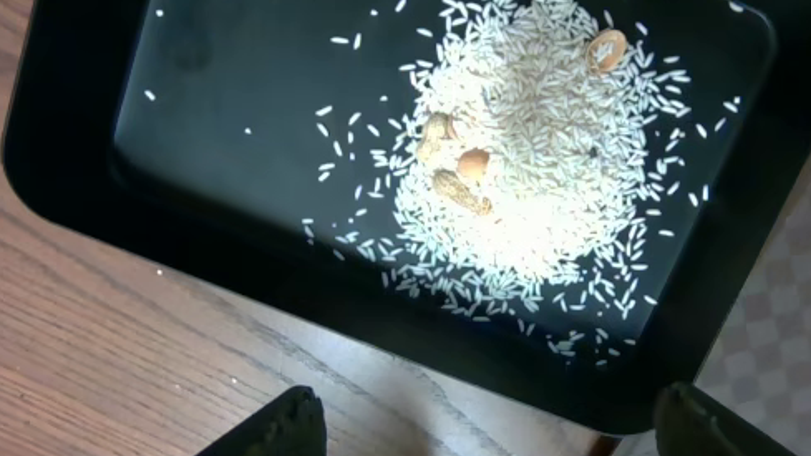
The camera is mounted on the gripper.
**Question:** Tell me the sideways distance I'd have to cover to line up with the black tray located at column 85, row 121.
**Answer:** 162 millimeters left.

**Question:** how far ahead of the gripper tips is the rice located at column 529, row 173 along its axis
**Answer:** 139 millimeters.

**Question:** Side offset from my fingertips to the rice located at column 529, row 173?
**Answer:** 19 millimeters right.

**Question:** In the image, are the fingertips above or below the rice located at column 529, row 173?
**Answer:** Below.

